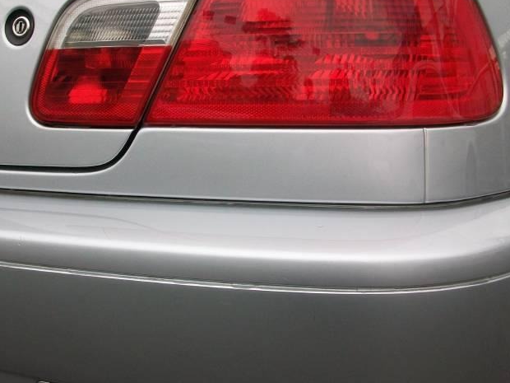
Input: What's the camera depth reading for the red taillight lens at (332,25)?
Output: approx. 918 mm
